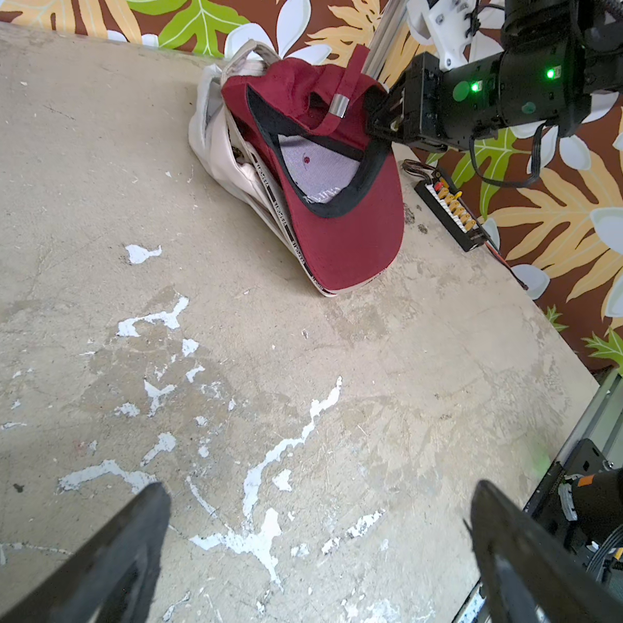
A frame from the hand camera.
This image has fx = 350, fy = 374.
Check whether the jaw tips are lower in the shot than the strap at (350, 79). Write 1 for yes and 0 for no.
1
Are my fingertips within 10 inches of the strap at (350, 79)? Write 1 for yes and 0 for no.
0
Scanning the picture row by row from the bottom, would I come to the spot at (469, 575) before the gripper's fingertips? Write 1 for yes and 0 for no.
1
